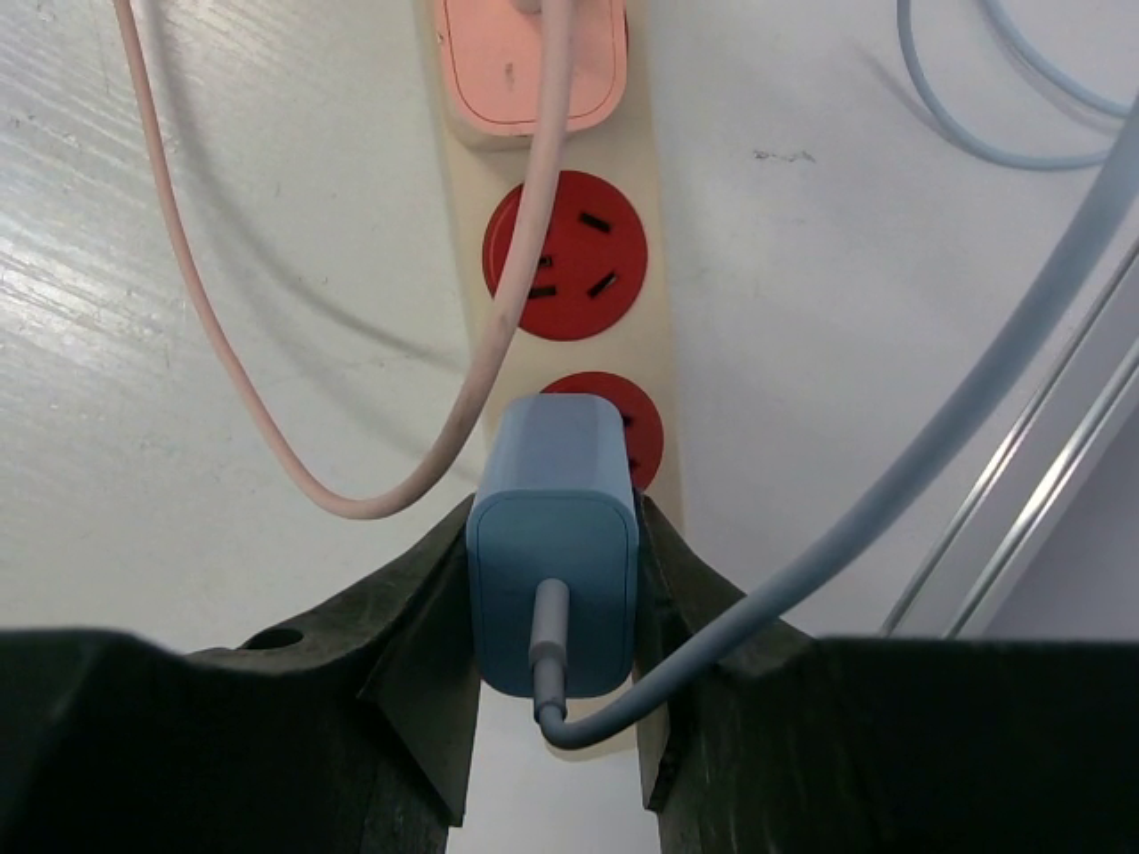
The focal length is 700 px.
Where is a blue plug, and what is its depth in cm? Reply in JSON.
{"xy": [552, 536], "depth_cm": 10.9}
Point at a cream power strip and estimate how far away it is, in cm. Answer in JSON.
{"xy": [639, 232], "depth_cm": 15.5}
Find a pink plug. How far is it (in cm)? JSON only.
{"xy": [531, 59], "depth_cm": 10.2}
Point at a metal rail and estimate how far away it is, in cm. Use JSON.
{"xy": [1043, 481], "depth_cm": 25.7}
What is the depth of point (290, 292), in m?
0.171
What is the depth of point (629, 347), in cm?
16.4
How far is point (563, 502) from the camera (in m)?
0.109
